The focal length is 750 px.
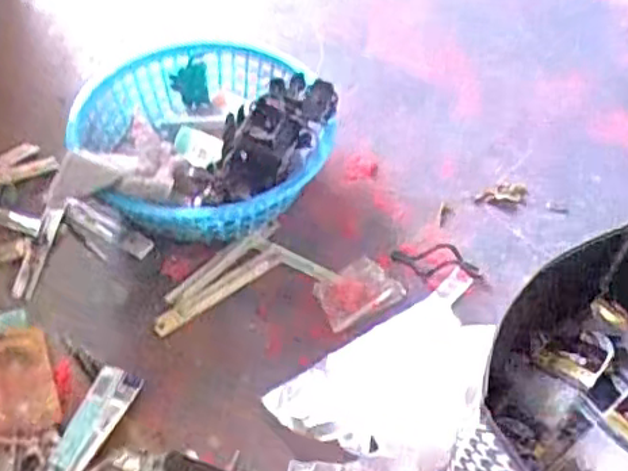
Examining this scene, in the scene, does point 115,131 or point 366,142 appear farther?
point 366,142

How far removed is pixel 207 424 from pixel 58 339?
8.09 inches

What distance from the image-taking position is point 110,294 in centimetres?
89.5

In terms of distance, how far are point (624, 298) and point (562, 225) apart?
8.74 inches

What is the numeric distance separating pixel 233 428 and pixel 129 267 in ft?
0.80

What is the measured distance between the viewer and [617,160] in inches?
42.65

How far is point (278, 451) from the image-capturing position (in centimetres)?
77.3

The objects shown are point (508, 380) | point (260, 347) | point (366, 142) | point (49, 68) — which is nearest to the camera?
point (508, 380)

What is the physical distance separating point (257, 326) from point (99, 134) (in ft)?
1.09

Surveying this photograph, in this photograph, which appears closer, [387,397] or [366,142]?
[387,397]

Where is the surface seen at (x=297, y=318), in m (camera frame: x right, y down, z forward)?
(-0.020, 0.098, 0.891)

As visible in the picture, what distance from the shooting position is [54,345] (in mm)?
860

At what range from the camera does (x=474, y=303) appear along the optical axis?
88.3 centimetres

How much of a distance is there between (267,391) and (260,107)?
1.153 feet

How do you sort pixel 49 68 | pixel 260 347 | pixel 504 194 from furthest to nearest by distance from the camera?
pixel 49 68 → pixel 504 194 → pixel 260 347

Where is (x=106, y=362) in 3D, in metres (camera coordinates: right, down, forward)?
(-0.228, 0.139, 0.834)

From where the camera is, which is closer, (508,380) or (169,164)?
(508,380)

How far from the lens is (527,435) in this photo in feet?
2.29

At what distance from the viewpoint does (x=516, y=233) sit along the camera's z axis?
3.178 ft

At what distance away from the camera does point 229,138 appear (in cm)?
86.6

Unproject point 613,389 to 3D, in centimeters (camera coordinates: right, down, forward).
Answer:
(28.7, 14.7, 71.9)

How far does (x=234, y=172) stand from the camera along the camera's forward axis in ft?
2.75

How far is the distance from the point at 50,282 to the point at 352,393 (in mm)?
400
